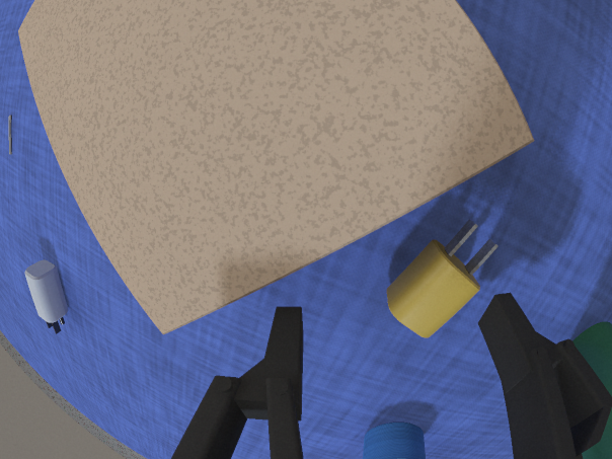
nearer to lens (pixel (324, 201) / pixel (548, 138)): Pixel (324, 201).
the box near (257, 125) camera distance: 6.1 cm.
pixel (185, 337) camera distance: 15.7 cm.
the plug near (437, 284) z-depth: 9.2 cm.
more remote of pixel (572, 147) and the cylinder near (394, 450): The cylinder near (394, 450).
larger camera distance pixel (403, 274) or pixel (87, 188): Pixel (403, 274).
